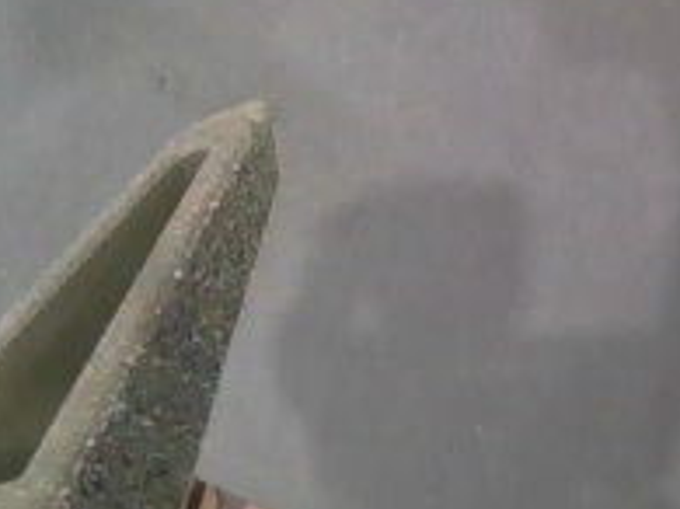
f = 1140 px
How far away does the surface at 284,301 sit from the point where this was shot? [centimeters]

35.3 centimeters

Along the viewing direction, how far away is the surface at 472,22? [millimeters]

339 millimeters

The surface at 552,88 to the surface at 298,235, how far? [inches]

3.5 inches

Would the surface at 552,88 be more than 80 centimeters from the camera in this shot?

no

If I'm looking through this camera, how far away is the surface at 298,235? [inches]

13.8 inches

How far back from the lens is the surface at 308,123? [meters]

0.347 meters

